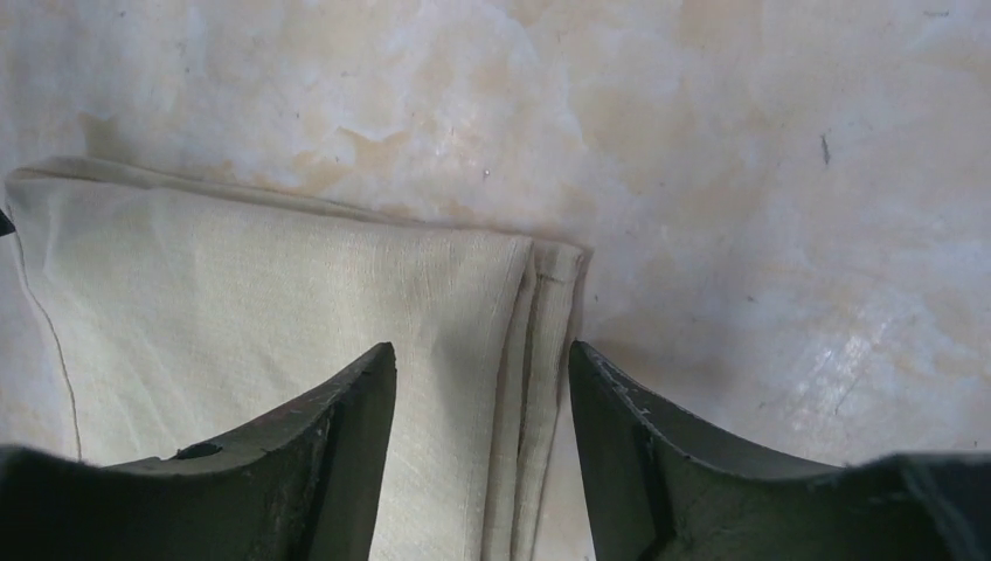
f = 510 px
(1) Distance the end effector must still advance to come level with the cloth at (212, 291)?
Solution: approximately 0.046 m
